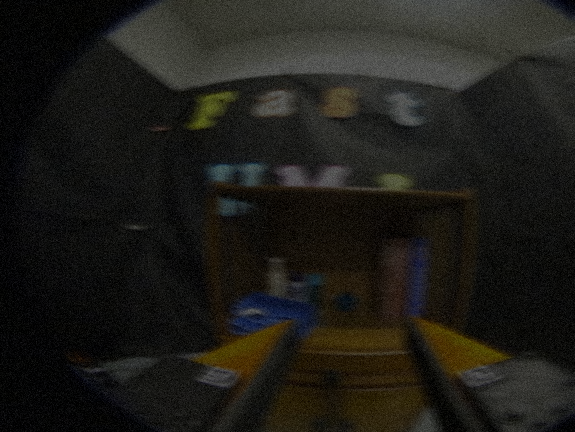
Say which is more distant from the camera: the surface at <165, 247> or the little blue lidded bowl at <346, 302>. Looks like the surface at <165, 247>.
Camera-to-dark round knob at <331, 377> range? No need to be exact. The depth is 37 cm.
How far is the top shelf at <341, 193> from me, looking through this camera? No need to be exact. 45 cm or so.
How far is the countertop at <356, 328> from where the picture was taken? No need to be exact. About 50 cm from the camera.
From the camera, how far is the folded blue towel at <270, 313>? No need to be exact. Estimated at 50 cm.
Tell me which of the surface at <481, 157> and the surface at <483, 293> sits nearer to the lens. The closer one is the surface at <483, 293>.
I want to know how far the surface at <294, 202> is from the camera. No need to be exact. That's 64 cm.
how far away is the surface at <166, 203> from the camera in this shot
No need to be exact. Estimated at 131 cm.
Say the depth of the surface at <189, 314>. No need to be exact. Roughly 127 cm.
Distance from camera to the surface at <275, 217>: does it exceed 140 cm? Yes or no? No
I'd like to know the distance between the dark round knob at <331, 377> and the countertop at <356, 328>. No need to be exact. Somewhere around 17 cm.
